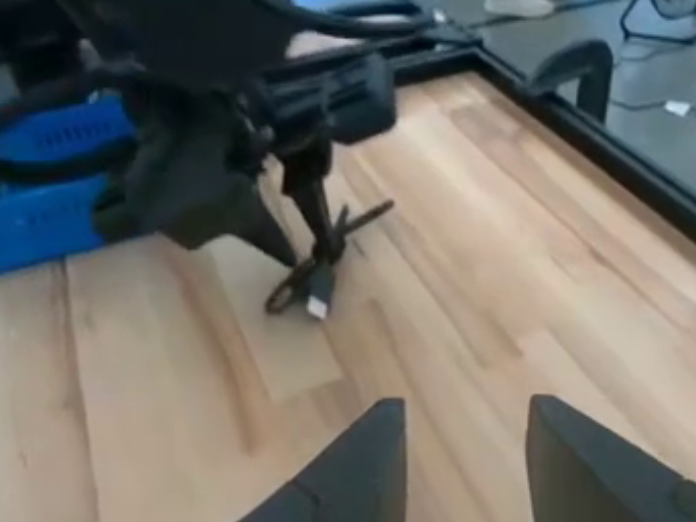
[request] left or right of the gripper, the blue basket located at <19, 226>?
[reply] left
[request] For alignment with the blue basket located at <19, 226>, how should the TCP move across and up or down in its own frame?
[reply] 25.4 cm left, 3.8 cm down
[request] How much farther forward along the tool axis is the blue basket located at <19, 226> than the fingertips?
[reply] roughly 30.4 cm
